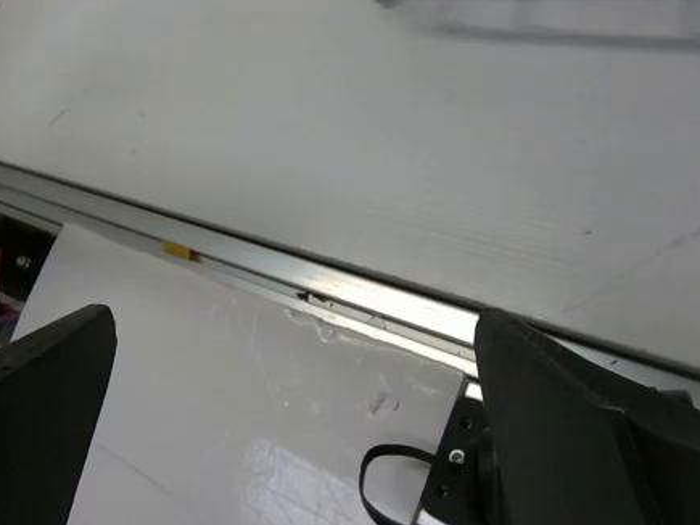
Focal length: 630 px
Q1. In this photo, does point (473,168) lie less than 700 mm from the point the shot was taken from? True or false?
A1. True.

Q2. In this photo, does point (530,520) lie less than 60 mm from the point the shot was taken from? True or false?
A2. False.

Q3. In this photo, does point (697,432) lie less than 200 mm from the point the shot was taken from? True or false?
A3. True.

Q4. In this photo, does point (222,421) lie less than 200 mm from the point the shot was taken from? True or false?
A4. False.

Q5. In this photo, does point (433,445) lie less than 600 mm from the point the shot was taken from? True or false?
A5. True.

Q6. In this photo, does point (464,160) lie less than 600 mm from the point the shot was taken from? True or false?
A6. True.

